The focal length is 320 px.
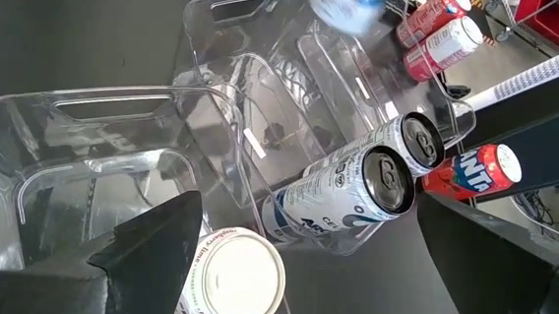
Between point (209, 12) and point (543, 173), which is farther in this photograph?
point (543, 173)

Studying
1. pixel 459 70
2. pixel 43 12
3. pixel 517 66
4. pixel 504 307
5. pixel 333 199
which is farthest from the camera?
pixel 517 66

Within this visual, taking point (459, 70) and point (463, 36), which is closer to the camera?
point (463, 36)

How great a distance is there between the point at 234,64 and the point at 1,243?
0.291 m

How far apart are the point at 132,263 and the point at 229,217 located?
0.898ft

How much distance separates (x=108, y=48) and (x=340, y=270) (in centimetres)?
35.8

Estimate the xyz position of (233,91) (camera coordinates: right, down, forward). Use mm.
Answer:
(-57, -82, 393)

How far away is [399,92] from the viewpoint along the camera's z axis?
1.908 ft

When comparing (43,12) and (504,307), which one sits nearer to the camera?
(504,307)

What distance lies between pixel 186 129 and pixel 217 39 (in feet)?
0.381

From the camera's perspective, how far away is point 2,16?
11.33 inches

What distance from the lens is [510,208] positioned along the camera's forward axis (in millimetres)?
2336

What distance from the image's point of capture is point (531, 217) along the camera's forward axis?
2416mm

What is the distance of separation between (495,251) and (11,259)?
29.8 centimetres

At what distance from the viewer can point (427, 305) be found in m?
0.436

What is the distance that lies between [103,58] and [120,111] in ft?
0.430

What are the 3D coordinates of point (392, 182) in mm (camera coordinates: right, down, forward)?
(85, 19, 241)

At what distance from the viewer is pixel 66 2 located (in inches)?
12.67

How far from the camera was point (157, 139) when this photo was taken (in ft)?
0.984

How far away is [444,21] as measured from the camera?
0.554 meters

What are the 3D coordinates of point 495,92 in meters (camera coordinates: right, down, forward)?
(1.440, -0.433, 2.095)

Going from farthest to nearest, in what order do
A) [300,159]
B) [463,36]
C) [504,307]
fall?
[463,36], [300,159], [504,307]

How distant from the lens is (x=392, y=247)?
0.441m
